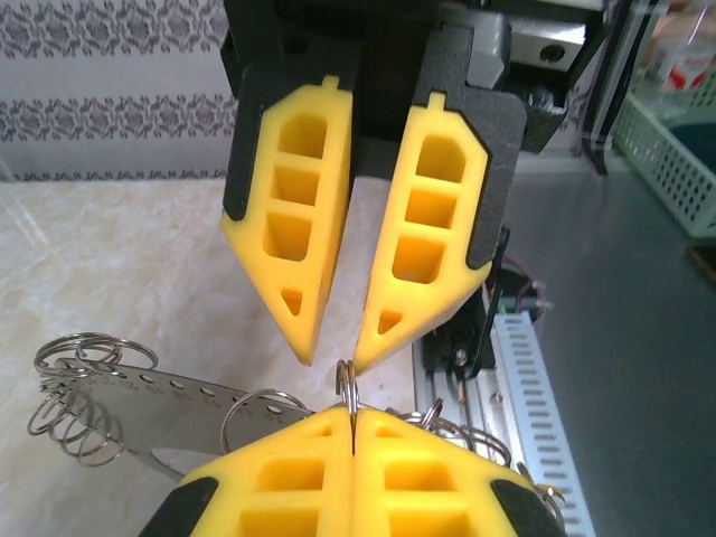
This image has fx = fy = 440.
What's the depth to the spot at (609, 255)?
About 53.4cm.
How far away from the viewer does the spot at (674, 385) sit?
About 41.1cm.
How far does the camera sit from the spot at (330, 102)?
About 10.2cm.
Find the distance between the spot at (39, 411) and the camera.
About 41.7cm.
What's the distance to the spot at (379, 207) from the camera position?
About 62.6cm.
